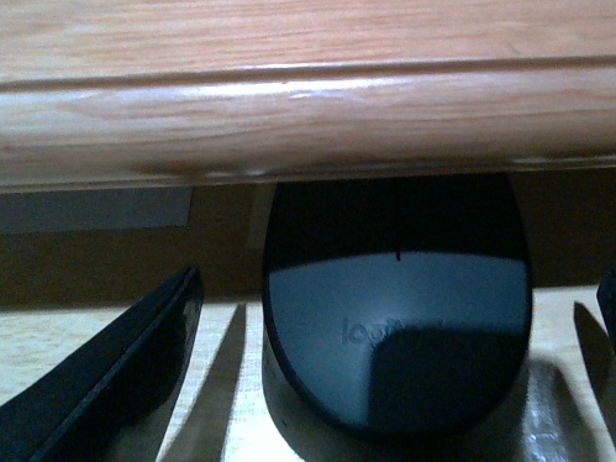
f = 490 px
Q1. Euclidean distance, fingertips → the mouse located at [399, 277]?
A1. Roughly 0.3 centimetres

